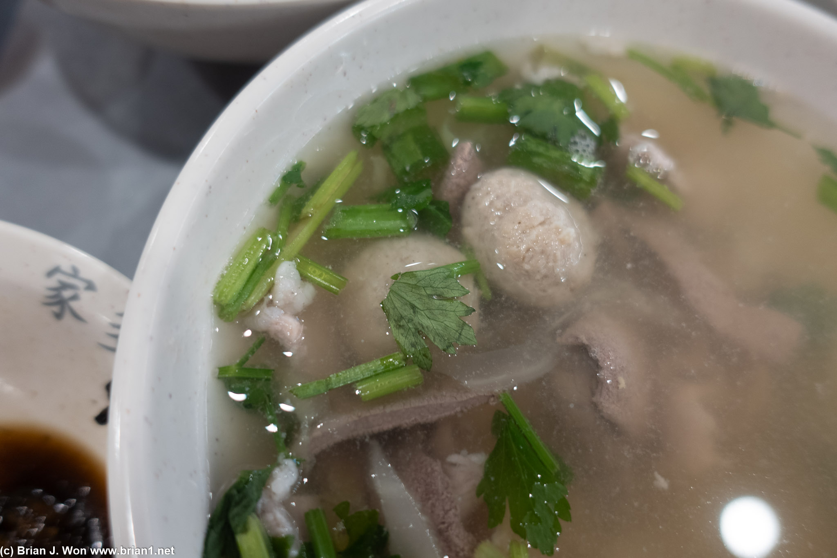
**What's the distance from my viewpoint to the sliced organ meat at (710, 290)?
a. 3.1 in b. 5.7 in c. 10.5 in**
b. 5.7 in

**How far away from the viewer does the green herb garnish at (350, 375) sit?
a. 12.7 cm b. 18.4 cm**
a. 12.7 cm

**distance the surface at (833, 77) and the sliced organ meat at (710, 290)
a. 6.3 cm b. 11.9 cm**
a. 6.3 cm

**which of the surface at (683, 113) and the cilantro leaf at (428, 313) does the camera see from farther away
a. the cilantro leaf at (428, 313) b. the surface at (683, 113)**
b. the surface at (683, 113)

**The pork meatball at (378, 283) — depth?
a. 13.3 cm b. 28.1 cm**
a. 13.3 cm

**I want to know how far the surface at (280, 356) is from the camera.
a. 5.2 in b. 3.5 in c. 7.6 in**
a. 5.2 in

